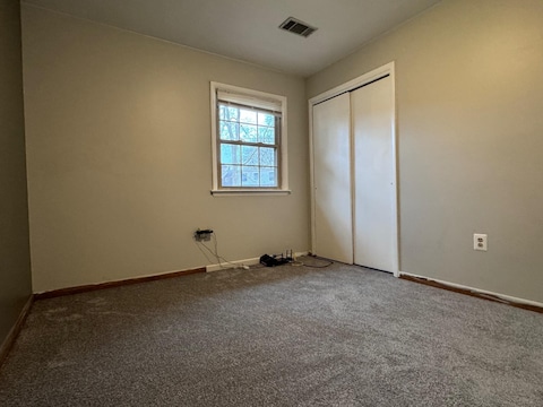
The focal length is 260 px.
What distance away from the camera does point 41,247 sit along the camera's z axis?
2164 millimetres

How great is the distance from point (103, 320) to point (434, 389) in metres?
1.87

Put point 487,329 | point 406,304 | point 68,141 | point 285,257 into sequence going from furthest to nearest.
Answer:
point 285,257, point 68,141, point 406,304, point 487,329

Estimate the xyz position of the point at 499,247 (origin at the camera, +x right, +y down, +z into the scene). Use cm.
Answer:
(167, 32, 182)

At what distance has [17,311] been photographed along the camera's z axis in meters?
1.64

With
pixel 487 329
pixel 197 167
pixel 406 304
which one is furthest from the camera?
pixel 197 167

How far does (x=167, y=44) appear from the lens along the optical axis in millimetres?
2673

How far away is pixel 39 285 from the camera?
2.15 meters

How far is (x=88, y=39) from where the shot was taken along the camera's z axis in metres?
2.34

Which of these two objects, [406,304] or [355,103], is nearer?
[406,304]

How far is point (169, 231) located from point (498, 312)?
2.78 m

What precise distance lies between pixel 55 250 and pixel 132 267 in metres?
0.60

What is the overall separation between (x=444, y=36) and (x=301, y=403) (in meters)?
2.76

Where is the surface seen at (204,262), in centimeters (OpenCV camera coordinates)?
(-73, 65, 287)

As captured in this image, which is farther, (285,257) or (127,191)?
(285,257)

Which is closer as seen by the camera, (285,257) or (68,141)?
(68,141)

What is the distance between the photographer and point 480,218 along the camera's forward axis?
192 centimetres

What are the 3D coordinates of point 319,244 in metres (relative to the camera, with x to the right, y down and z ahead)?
(0.66, 0.56, 3.46)

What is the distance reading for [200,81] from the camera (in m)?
2.84

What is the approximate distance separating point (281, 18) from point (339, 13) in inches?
20.6

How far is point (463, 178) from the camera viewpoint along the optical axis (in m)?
2.02

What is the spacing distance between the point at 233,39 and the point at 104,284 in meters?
2.66

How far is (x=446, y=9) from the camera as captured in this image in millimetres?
2070
